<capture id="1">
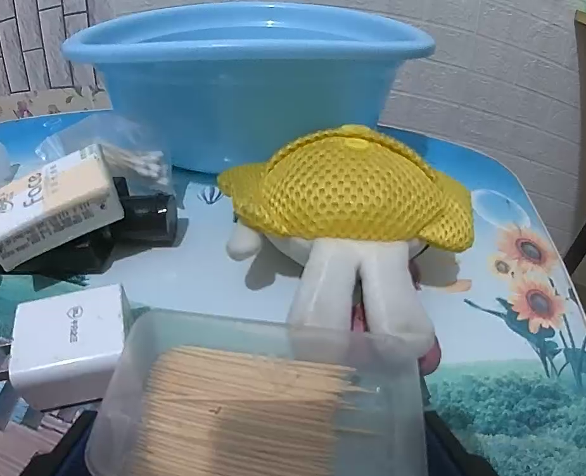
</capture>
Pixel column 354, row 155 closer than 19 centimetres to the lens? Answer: Yes
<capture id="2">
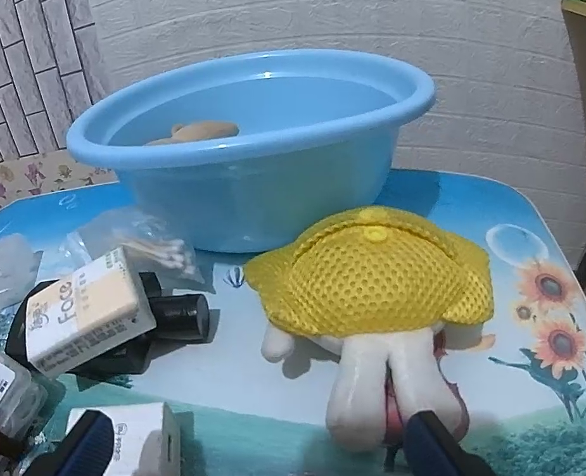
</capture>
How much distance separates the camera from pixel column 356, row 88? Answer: 32.0 centimetres
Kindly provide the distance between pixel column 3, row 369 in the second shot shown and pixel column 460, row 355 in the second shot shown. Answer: 23.1 centimetres
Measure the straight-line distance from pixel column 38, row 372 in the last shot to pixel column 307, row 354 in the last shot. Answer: 15.7 centimetres
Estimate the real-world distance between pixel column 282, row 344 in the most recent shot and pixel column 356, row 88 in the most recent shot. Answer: 25.0 centimetres
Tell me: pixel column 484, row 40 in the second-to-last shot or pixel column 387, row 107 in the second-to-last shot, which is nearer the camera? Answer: Pixel column 484, row 40 in the second-to-last shot
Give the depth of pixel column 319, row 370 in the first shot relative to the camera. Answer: 10.6 centimetres
